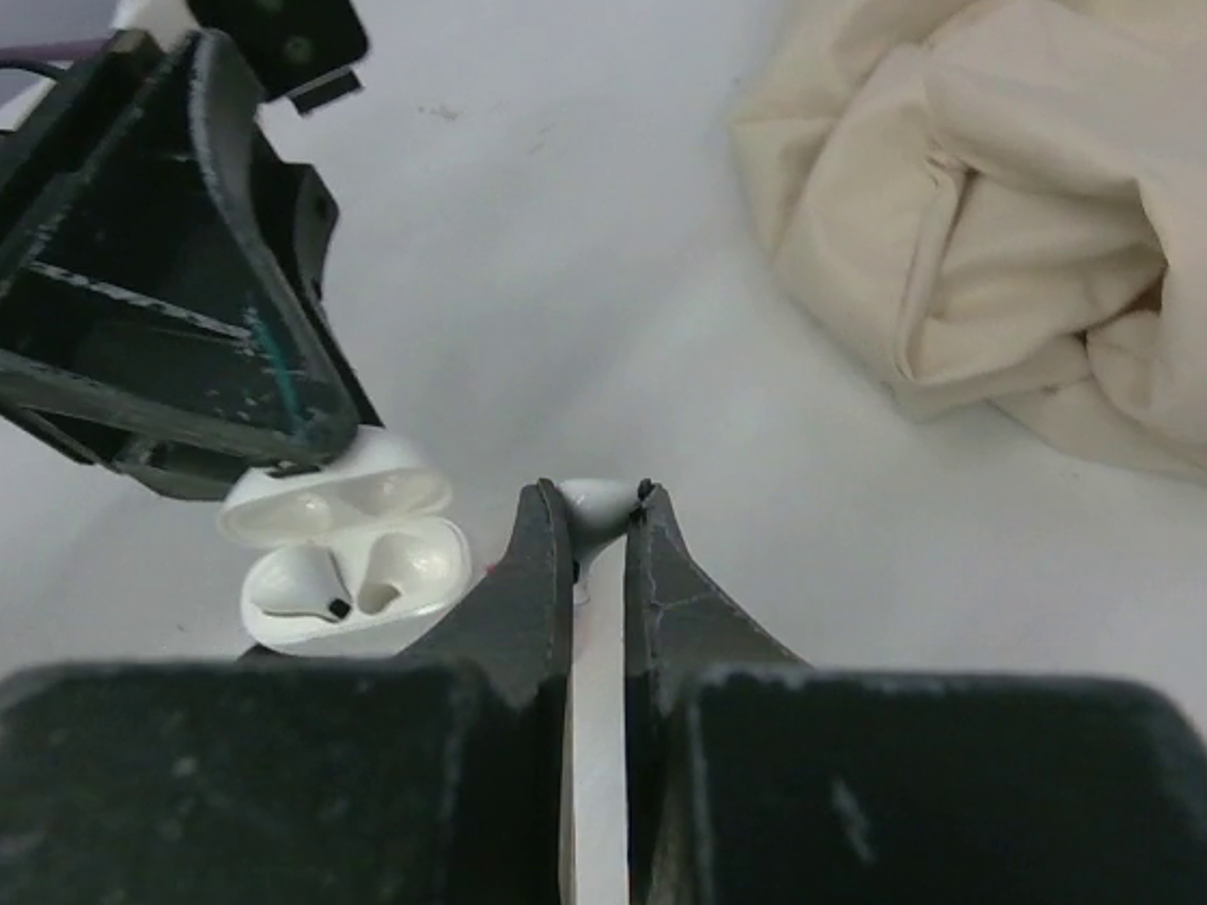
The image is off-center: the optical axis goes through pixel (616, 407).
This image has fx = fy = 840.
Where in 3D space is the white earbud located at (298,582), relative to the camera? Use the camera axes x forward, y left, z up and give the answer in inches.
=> 6.4, 2.4, -1.3
